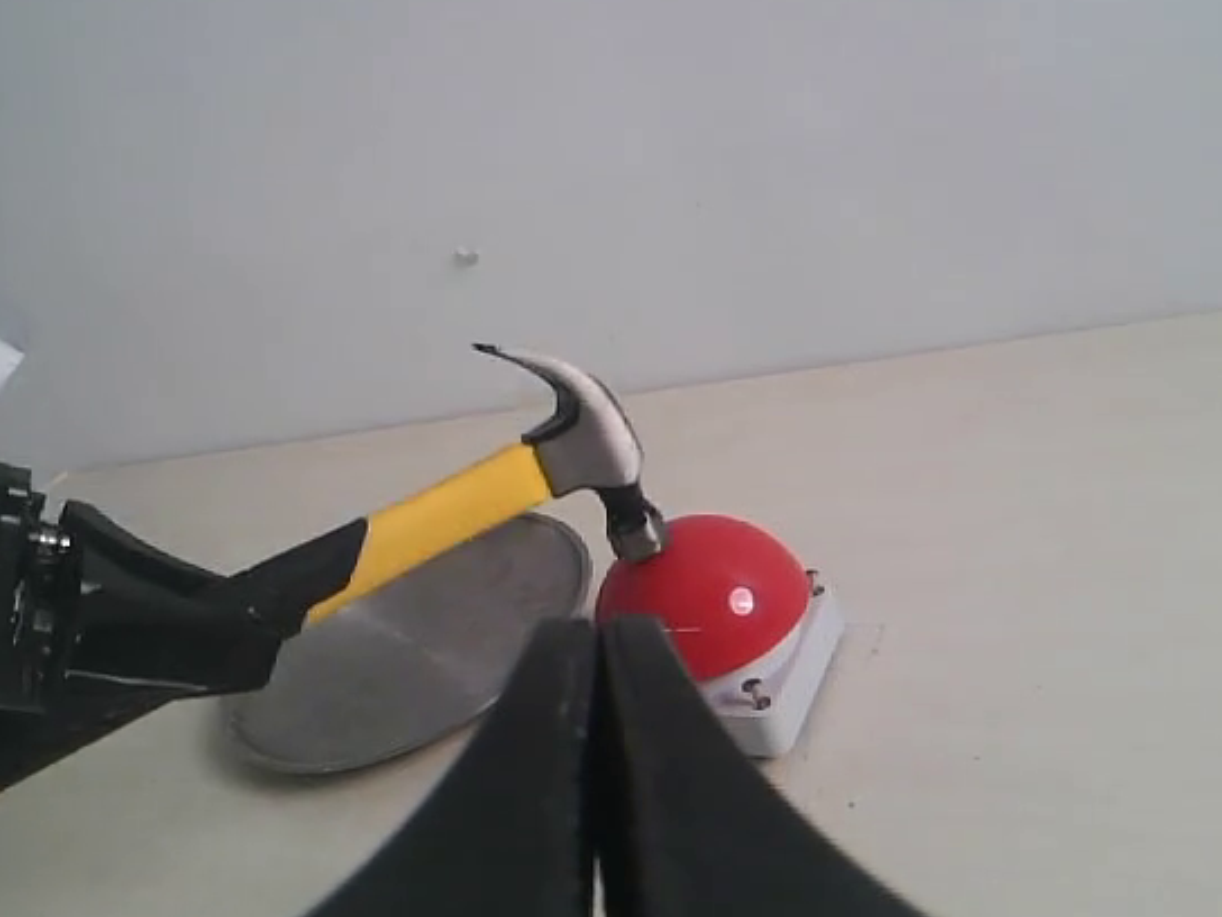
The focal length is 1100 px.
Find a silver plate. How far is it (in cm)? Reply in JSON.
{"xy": [421, 648], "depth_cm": 58.3}
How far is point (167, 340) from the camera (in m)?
0.97
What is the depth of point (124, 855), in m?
0.51
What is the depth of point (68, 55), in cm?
84.5
